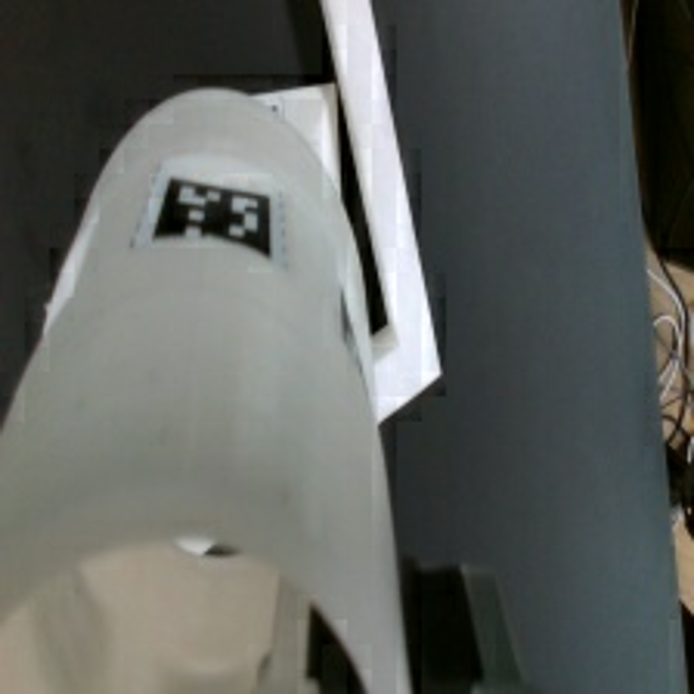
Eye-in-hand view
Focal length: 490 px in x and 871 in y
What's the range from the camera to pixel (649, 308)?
approximately 12.7 inches
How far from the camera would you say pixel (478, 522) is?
approximately 12.9 inches
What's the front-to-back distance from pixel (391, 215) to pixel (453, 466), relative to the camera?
approximately 2.3 inches
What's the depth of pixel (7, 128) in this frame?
approximately 10.3 inches
